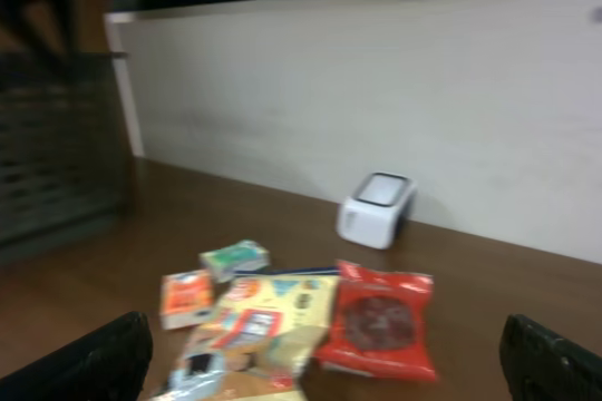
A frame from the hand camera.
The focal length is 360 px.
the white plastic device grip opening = 8.9 cm
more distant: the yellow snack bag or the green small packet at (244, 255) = the green small packet
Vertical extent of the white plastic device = 8.5 cm
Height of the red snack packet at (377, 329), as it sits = 3.8 cm
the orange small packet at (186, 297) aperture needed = 5.4 cm
